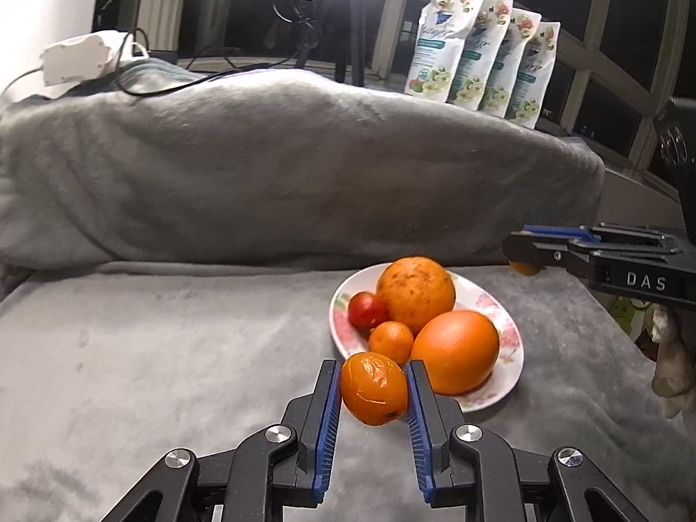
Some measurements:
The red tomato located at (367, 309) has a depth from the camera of 27.8 centimetres.
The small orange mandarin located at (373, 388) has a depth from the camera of 10.7 centimetres.
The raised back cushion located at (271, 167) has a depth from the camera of 28.5 centimetres.
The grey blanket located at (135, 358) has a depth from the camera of 22.7 centimetres.
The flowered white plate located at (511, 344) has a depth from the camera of 29.4 centimetres.
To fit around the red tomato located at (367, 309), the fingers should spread 2.9 centimetres.
